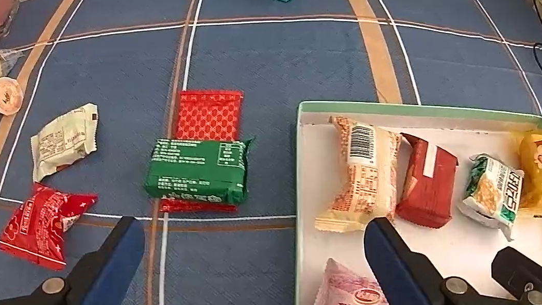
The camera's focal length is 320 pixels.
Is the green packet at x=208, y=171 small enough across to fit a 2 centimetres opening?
Nope.
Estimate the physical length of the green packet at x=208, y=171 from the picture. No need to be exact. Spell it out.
Seven centimetres.
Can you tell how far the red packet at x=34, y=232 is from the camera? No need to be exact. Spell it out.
Nineteen centimetres.
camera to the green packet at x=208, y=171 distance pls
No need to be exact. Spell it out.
Twenty-two centimetres.
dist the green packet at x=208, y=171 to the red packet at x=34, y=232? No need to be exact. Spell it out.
Fifteen centimetres.
